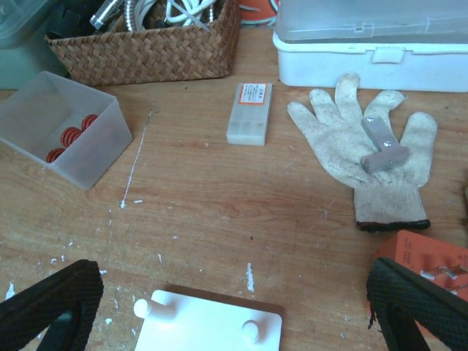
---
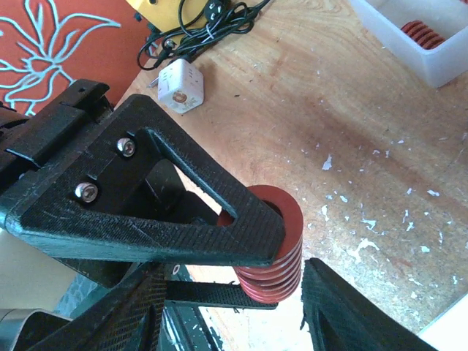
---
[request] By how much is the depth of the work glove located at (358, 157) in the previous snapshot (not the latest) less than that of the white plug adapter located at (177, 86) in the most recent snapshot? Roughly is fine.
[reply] 10 centimeters
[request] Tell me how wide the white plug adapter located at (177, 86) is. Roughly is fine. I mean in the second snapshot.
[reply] 8 centimeters
